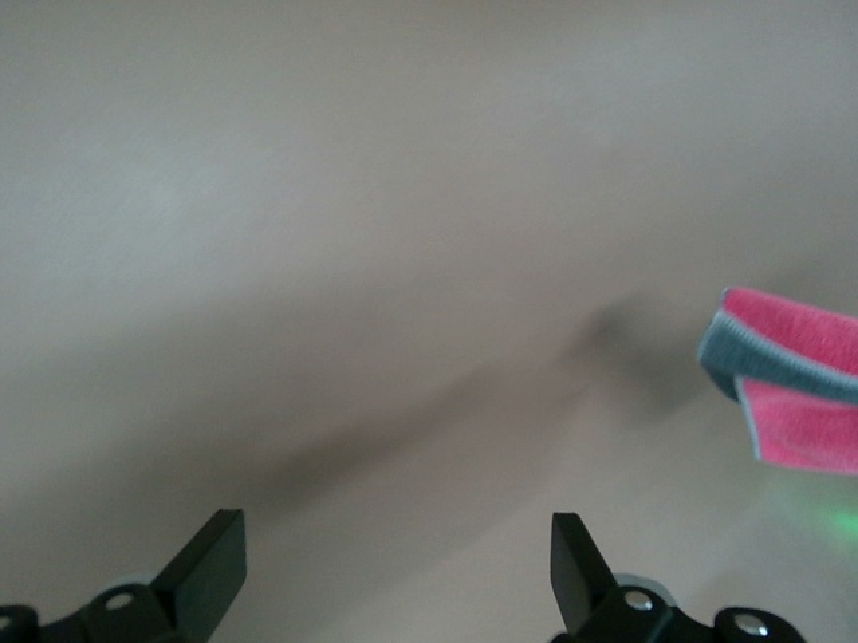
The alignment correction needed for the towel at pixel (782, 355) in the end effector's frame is 20 centimeters right and 4 centimeters up.
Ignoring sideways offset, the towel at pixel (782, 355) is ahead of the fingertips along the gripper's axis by 13 centimeters.
